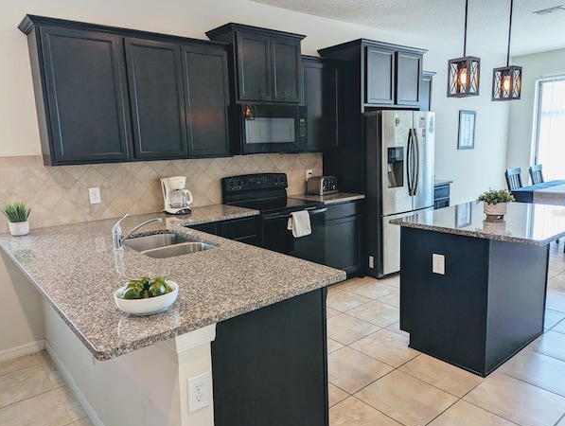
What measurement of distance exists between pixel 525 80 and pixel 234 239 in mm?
6357

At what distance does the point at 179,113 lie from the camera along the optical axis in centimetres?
321

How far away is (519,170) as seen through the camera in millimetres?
5630

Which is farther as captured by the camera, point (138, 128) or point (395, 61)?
point (395, 61)

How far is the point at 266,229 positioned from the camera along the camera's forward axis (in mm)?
3511

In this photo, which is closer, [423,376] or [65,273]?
[65,273]

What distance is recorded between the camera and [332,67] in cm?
425

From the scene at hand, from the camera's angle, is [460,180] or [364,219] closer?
[364,219]

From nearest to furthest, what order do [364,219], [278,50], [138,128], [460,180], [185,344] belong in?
1. [185,344]
2. [138,128]
3. [278,50]
4. [364,219]
5. [460,180]

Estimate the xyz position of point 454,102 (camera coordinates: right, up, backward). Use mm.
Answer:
(2535, 1623, -6119)

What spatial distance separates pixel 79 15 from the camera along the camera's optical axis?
119 inches

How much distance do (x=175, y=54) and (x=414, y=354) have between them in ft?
9.10

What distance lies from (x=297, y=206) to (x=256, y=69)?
123cm

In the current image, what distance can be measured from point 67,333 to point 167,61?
2.00 m

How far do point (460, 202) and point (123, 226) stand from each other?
209 inches

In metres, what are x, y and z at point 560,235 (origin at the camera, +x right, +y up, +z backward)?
(1.57, -0.13, -2.34)

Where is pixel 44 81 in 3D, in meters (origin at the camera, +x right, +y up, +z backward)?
(-1.50, 0.83, -2.64)

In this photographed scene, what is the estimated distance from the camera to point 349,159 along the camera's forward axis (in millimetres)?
4394

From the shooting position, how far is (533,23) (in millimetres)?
5003

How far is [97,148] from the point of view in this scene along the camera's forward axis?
288 centimetres

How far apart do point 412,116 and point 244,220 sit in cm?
216

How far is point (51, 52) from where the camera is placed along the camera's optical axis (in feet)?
8.65

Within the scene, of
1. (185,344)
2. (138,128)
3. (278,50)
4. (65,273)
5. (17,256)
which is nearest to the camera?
(185,344)
